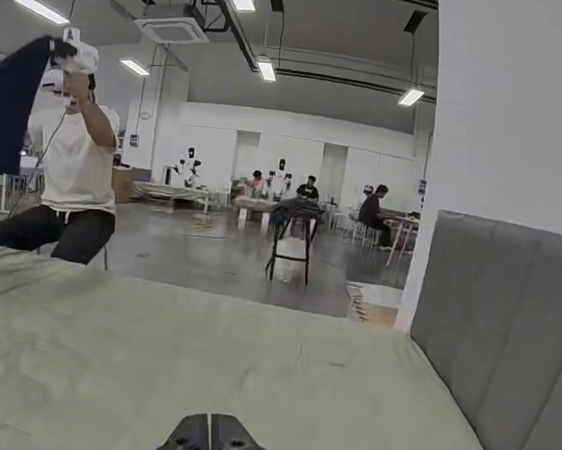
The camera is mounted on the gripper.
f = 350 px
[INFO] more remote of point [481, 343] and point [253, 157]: Point [253, 157]
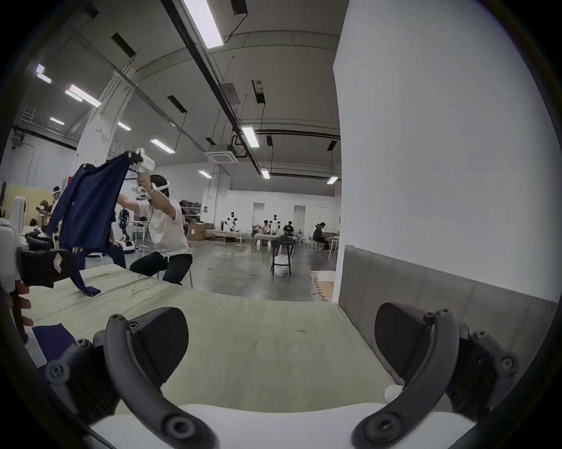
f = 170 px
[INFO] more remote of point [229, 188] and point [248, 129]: Point [229, 188]
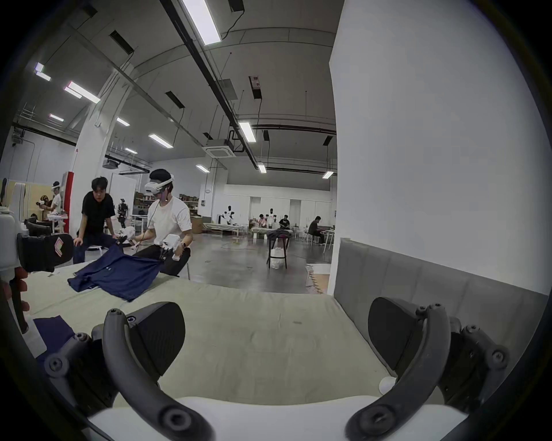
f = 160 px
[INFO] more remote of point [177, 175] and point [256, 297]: Point [177, 175]
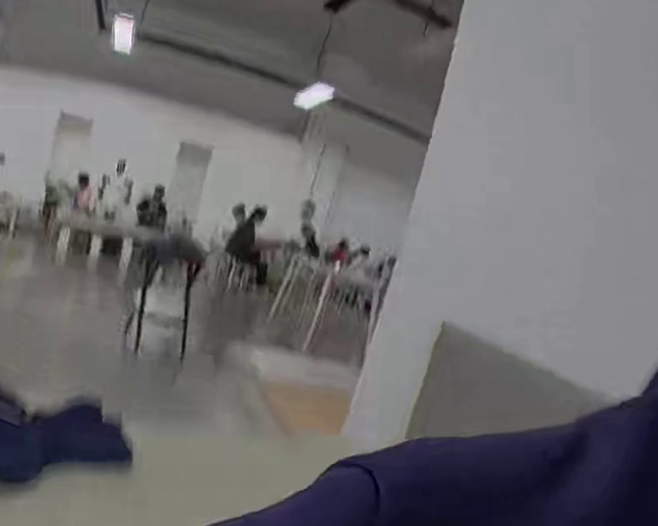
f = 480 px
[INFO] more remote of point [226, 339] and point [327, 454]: Point [226, 339]
